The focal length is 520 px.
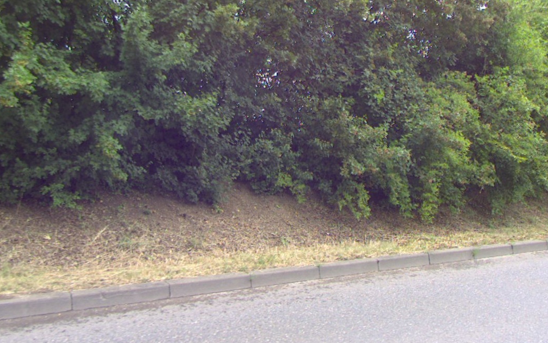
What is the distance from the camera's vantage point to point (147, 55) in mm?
6356

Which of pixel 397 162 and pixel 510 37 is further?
pixel 510 37

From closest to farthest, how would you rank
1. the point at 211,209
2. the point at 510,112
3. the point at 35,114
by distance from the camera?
1. the point at 35,114
2. the point at 211,209
3. the point at 510,112

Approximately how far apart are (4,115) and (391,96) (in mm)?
6781

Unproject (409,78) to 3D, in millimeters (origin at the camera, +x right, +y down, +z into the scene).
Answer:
(2619, -1751, 10305)

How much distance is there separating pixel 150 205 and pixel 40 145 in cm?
186

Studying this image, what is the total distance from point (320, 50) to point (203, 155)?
10.0ft

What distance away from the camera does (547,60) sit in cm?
1257

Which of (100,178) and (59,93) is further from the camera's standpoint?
(100,178)

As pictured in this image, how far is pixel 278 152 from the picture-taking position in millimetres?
9176

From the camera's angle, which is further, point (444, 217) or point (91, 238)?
point (444, 217)

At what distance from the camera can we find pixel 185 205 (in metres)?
7.98

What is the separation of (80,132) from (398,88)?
6186 millimetres

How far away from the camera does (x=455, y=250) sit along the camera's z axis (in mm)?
8099

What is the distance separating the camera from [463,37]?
38.0ft

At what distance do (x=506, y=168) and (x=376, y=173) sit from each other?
365cm

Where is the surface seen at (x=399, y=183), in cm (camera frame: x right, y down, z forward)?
(226, 21, 965)

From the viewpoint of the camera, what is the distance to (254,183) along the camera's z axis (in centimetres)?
909

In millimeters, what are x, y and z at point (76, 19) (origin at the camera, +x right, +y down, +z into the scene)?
(-2511, -1853, 6286)

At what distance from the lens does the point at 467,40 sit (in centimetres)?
1209

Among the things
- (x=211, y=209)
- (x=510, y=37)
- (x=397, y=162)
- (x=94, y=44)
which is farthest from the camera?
(x=510, y=37)

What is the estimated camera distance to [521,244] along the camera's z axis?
900 centimetres

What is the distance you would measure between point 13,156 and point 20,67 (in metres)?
2.00
